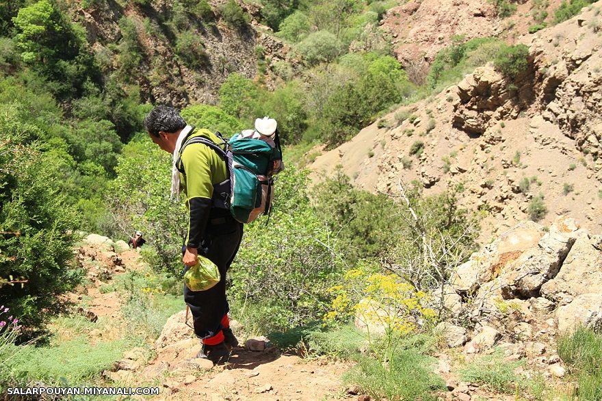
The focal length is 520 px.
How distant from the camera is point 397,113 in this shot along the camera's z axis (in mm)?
22406

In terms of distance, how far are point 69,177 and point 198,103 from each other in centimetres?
1798

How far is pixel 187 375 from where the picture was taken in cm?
334

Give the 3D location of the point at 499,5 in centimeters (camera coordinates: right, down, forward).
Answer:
(1401, -1374, 3659)

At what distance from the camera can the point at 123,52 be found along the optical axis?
105 feet

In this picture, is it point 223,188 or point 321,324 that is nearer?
point 223,188

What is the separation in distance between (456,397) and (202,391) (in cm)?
149

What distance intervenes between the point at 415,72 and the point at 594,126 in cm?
2666

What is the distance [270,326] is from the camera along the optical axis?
4879mm

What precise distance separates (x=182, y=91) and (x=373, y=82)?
14.6 m

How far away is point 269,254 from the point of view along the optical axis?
5.33 meters

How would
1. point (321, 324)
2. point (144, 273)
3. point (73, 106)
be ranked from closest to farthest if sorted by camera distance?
1. point (321, 324)
2. point (144, 273)
3. point (73, 106)

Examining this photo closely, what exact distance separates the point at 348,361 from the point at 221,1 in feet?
139

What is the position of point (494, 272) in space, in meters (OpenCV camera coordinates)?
(1.88, 0.70, 5.03)

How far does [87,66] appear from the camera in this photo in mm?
29156

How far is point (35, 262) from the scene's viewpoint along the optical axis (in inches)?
167

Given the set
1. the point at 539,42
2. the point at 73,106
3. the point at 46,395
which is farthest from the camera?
the point at 73,106

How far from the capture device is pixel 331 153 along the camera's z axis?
25.3 meters

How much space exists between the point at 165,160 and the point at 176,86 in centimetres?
2631

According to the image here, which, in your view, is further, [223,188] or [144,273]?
[144,273]

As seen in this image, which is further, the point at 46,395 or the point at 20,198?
the point at 20,198

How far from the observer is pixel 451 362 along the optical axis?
3428 mm

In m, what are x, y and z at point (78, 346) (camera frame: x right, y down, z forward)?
(-1.76, 1.15, 4.11)
